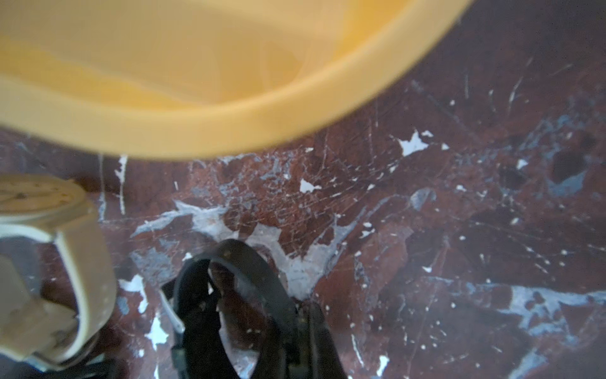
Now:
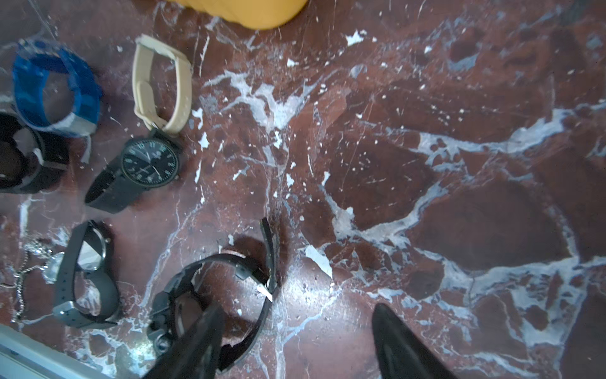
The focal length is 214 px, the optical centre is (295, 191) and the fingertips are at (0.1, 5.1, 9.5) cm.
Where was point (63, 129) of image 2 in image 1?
out of view
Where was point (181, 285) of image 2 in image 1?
out of view
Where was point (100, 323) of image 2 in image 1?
out of view
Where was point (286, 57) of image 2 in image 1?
[297, 176]
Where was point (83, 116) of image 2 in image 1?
out of view
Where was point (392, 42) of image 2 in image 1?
[471, 151]
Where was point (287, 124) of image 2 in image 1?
[311, 292]
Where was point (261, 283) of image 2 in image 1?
out of view
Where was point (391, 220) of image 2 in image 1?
out of view
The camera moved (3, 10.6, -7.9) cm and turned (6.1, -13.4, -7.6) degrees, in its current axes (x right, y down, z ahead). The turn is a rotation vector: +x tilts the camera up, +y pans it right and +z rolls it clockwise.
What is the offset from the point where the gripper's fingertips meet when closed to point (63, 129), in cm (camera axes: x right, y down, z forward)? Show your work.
Same point in image 1: out of view, so can't triangulate
Estimated depth ≈ 19.3 cm
Right of the camera ≈ -21.0 cm
Down from the camera ≈ -5.3 cm
From the fingertips = (right, down, depth) - fingertips = (-21.0, -5.3, 19.3) - (0.1, 5.1, 9.5) = (-21.1, -10.4, 9.8) cm
Would closing now pinch that exact spot? no
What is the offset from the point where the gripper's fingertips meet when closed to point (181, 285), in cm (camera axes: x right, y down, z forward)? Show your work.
Same point in image 1: out of view, so can't triangulate
Estimated depth ≈ 15.6 cm
Right of the camera ≈ -8.3 cm
Down from the camera ≈ 6.5 cm
From the fingertips = (right, down, depth) - fingertips = (-8.3, 6.5, 15.6) - (0.1, 5.1, 9.5) = (-8.4, 1.4, 6.1) cm
Would closing now pinch that exact spot? no
